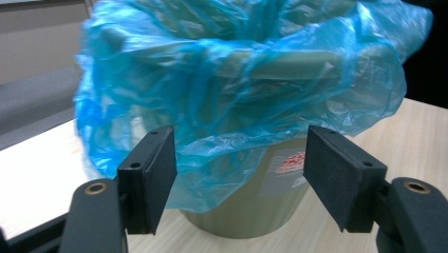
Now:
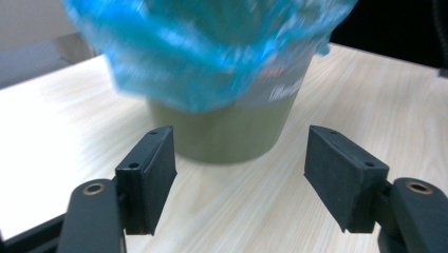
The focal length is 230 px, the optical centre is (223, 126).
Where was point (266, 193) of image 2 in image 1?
out of view
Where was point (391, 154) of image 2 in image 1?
hidden
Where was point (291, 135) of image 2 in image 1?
[311, 199]
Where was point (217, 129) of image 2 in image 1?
[237, 209]
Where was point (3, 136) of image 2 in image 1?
[24, 197]
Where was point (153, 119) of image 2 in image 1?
hidden
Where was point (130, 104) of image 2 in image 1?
hidden
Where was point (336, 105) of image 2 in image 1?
hidden
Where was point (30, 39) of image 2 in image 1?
[54, 66]
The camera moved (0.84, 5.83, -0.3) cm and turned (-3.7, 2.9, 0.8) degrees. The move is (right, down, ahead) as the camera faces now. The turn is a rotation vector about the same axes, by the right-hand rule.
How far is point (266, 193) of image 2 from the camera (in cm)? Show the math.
In image 1: out of view, so can't triangulate
Depth by eye ~ 22.4 cm
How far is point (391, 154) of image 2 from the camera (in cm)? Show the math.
In image 1: hidden, so can't triangulate
Depth by eye ~ 27.2 cm
